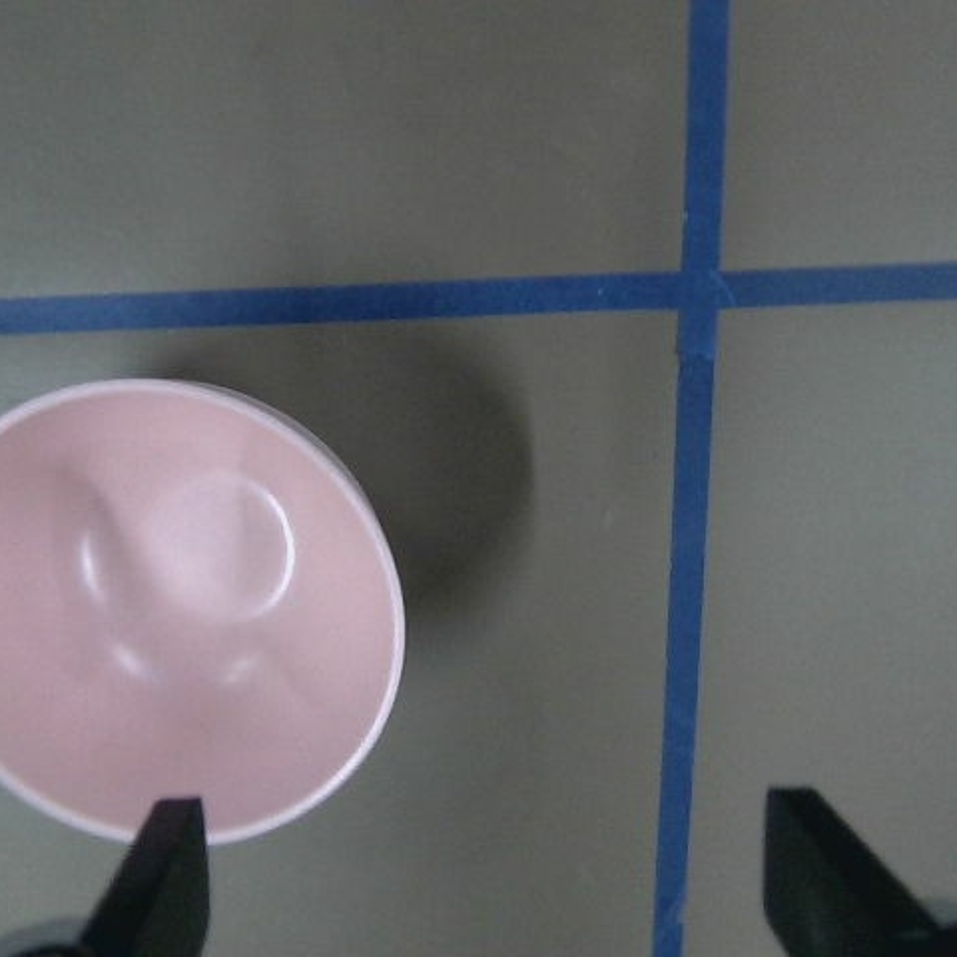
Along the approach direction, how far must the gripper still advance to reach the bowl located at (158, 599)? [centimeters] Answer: roughly 11.2 cm
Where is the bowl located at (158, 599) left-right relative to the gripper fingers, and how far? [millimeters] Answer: left: 87 mm
